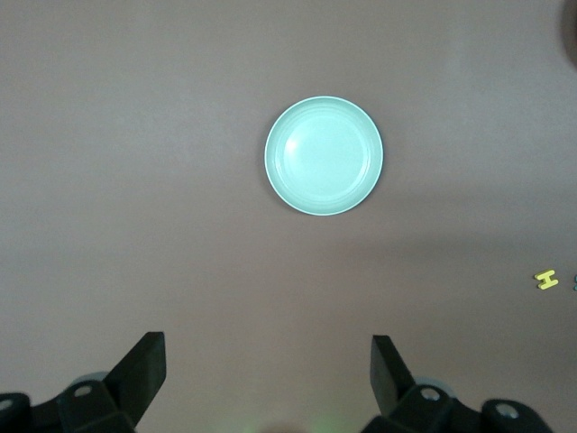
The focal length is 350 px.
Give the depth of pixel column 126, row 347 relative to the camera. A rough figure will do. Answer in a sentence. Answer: From the viewpoint of this photo, pixel column 126, row 347 is 69 centimetres away.
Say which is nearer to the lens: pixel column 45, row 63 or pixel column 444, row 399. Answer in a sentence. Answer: Of pixel column 444, row 399 and pixel column 45, row 63, the one nearer the lens is pixel column 444, row 399.
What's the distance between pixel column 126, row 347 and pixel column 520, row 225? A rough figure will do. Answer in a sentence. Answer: The distance from pixel column 126, row 347 to pixel column 520, row 225 is 78 centimetres.
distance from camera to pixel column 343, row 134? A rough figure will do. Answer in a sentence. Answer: Pixel column 343, row 134 appears at a camera distance of 60 centimetres.
